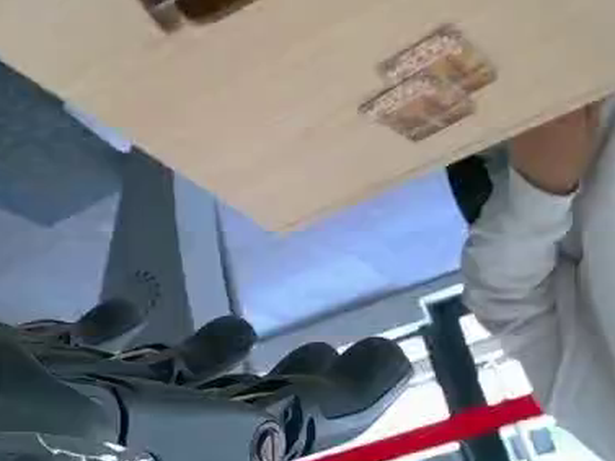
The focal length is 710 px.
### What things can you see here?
A light wooden tabletop, two brownish packets, a black robotic hand, a person's light-sleeved arm, a red strip

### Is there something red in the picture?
Yes, there is a red strip near the bottom.

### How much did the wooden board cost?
I can't tell what the wooden board cost from a photo.

### Is the distance from the camera to the point at column 426, row 82 smaller than the distance from the camera to the surface at column 13, row 178?
yes

### I need the actual distance from the surface at column 296, row 254 to the point at column 426, row 82, not the on-screen one. [meters] Roughly is fine. Just the number.
2.4

### What's the range from the camera to the surface at column 8, row 258 in meters? Roughly is fine. Just the number.
2.3

### How far is the surface at column 377, row 277 from me, looking through this camera in meters? Roughly is fine. Just the number.
3.4

